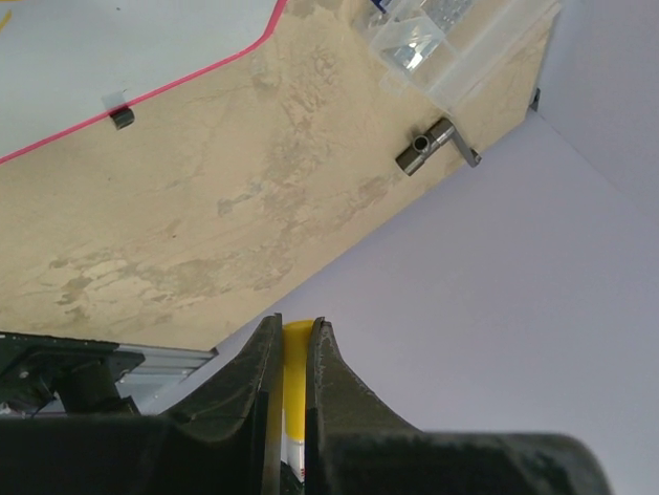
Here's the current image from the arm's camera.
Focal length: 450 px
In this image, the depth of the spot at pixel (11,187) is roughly 31.7 cm.
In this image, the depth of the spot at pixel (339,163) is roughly 55.4 cm.
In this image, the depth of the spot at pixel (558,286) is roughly 73.2 cm.
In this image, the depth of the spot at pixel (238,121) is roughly 39.6 cm.
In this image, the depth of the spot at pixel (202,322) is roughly 70.7 cm.
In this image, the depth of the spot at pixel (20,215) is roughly 34.2 cm.
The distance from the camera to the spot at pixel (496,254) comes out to 76.9 cm.
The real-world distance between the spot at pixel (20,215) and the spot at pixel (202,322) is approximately 39.5 cm.
